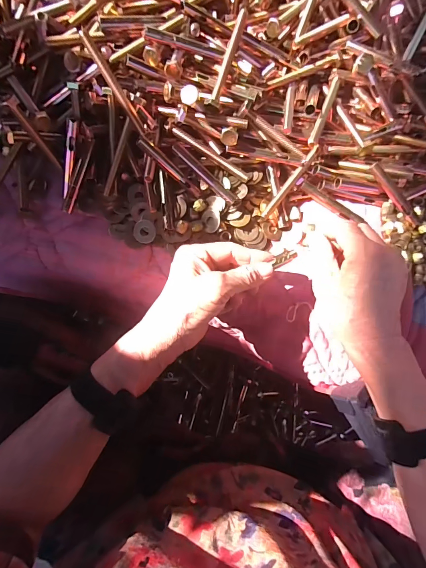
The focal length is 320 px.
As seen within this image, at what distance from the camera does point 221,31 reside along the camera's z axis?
1.218ft

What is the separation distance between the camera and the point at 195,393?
0.637 m

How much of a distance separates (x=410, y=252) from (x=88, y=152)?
0.366m

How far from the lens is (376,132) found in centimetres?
35.1

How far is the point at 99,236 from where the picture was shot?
0.348 meters

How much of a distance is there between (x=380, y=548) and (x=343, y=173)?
1.356 feet

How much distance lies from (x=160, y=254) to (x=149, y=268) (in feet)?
0.070

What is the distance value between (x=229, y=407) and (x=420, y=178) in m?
0.479

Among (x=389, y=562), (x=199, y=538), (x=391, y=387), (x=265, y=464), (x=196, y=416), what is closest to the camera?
(x=391, y=387)

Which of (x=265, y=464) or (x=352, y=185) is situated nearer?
(x=352, y=185)

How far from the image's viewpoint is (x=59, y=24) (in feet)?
1.063

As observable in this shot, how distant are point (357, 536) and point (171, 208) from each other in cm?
39.5

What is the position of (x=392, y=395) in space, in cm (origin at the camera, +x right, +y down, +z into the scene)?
(14.1, 8.8, 24.9)

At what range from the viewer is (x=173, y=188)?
0.343 metres

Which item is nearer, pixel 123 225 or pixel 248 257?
pixel 248 257

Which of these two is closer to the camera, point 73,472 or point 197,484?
point 73,472

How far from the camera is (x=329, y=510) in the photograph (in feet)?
1.124

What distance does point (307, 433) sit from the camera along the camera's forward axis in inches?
26.56

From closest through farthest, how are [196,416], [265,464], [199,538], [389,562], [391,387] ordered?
1. [391,387]
2. [199,538]
3. [389,562]
4. [265,464]
5. [196,416]

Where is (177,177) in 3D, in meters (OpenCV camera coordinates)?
(-0.037, -0.111, 0.330)

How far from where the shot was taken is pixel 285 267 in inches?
13.65

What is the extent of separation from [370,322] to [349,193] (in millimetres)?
185

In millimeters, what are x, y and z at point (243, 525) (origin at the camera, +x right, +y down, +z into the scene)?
(28, 216, 284)
